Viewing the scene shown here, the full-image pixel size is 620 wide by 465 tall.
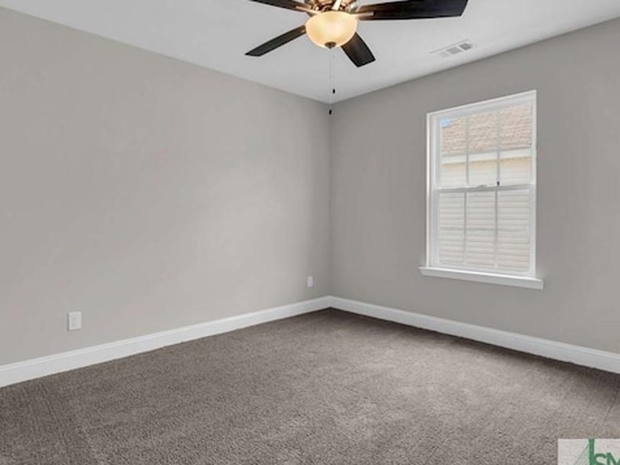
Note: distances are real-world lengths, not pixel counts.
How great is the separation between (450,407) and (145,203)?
2626 millimetres

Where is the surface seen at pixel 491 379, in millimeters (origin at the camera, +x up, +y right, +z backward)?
(-996, 1220, -2867)

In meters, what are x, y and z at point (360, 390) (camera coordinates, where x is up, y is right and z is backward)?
(-1.01, 0.31, -2.64)

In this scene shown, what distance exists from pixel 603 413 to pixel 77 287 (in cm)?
344

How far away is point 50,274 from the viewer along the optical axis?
2.68m

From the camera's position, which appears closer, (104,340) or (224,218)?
(104,340)

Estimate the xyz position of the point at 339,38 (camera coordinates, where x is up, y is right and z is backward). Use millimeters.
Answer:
(983, 143, -1994)

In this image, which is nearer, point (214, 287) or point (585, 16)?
point (585, 16)

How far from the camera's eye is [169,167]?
335 centimetres

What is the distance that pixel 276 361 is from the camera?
3097 millimetres

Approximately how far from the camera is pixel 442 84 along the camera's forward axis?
3859mm

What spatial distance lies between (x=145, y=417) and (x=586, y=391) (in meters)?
2.70

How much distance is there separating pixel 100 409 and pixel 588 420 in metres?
2.72

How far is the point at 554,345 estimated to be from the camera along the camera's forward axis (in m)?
3.29

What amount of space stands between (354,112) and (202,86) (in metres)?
1.83

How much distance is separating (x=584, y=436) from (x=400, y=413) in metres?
0.88

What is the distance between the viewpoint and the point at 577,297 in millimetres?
3180

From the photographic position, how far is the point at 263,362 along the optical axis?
3063 millimetres

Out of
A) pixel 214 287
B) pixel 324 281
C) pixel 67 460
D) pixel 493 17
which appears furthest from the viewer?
pixel 324 281

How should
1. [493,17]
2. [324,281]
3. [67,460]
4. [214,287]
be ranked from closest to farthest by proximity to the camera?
[67,460] < [493,17] < [214,287] < [324,281]

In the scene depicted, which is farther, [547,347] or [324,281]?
[324,281]

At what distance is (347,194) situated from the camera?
186 inches

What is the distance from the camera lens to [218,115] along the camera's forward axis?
369cm
